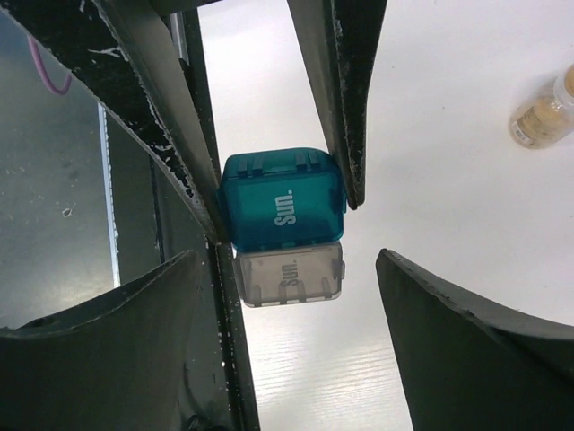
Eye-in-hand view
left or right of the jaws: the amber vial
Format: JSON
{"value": "right"}

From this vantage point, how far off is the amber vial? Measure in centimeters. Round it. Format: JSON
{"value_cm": 32}

